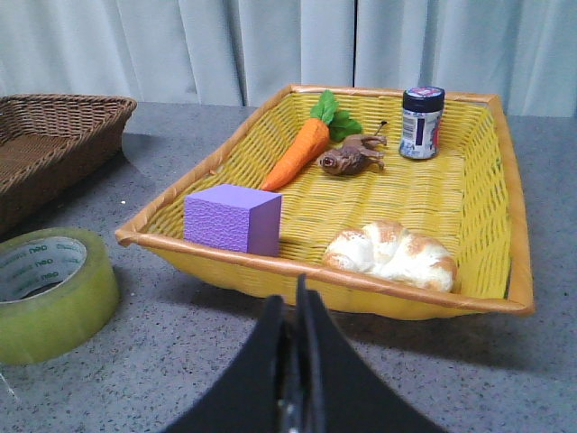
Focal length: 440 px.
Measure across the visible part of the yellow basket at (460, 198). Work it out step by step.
Real size ≈ 29.8 cm
Edge pixels: (164, 192), (523, 210)
Size in the image = √((523 − 164)² + (210 − 192)²) = 359 px
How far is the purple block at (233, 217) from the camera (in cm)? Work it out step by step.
Real size ≈ 7.8 cm
Edge pixels: (185, 210), (278, 225)
Size in the image = √((278 − 185)² + (225 − 210)²) = 94 px
Distance = focal length × real size / size in the image = 440 × 7.8 / 94 = 36.5 cm
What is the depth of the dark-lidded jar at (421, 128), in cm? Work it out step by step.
Real size ≈ 8.6 cm
Edge pixels: (419, 159), (424, 87)
Size in the image = √((424 − 419)² + (159 − 87)²) = 72 px
Distance = focal length × real size / size in the image = 440 × 8.6 / 72 = 52.6 cm
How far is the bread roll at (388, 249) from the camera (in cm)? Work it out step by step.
Real size ≈ 9.0 cm
Edge pixels: (335, 237), (455, 266)
Size in the image = √((455 − 335)² + (266 − 237)²) = 123 px
Distance = focal length × real size / size in the image = 440 × 9.0 / 123 = 32.2 cm
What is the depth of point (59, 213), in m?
0.525
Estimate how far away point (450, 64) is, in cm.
65.9
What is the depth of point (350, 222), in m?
0.451
